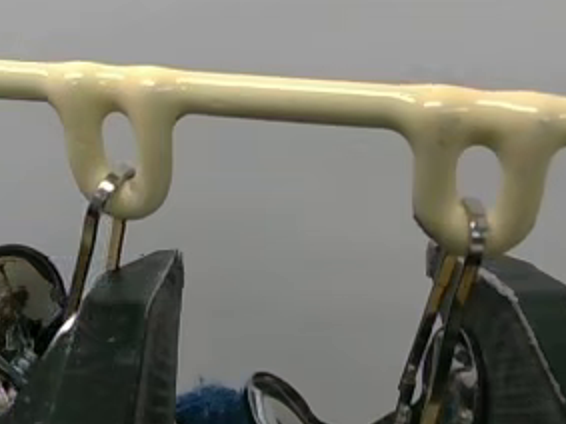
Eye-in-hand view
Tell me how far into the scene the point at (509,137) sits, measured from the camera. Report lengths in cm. 8.8 centimeters
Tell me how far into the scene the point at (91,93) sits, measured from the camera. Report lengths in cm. 10.1 centimeters
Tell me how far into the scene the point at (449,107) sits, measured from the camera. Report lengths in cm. 9.0 centimeters
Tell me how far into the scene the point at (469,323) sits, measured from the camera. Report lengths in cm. 8.9 centimeters
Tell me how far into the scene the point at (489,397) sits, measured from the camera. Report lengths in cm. 8.3 centimeters
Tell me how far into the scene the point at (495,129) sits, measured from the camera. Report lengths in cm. 8.8 centimeters
